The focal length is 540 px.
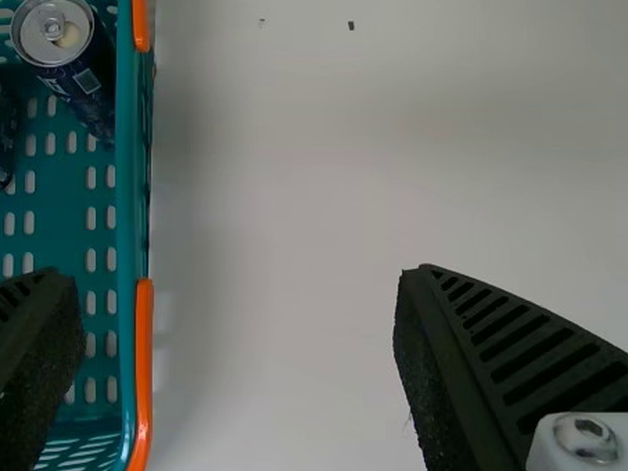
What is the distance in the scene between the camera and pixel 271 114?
1.113ft

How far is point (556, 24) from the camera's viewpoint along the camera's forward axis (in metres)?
0.36

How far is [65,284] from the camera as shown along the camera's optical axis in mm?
106

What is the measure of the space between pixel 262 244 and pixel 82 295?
0.21 m

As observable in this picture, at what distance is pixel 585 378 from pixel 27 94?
52.3 cm

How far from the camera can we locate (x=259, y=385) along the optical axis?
1.020ft

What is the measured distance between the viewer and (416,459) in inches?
12.08

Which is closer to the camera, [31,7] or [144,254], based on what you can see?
[144,254]

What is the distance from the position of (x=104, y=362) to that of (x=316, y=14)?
1.050ft

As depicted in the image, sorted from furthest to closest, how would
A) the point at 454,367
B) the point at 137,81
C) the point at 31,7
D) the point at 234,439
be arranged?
the point at 31,7 → the point at 234,439 → the point at 137,81 → the point at 454,367

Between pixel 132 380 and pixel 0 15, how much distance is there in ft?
1.09

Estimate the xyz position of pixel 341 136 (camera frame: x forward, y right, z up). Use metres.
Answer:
(0.338, 0.017, 0.062)

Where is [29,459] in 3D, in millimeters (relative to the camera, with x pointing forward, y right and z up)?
(90, -50, -39)

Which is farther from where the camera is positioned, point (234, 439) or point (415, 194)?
point (415, 194)

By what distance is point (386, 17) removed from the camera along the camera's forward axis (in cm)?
35.3

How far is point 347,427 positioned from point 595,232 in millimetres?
187

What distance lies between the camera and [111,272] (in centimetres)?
45.5

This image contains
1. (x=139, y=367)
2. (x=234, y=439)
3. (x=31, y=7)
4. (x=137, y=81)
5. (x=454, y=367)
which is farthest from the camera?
(x=31, y=7)

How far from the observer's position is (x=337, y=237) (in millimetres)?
327

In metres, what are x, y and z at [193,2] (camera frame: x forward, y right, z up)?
(0.351, -0.080, 0.155)

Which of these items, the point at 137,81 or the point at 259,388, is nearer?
the point at 137,81

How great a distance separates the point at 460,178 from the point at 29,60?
279 mm

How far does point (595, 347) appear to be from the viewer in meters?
0.09
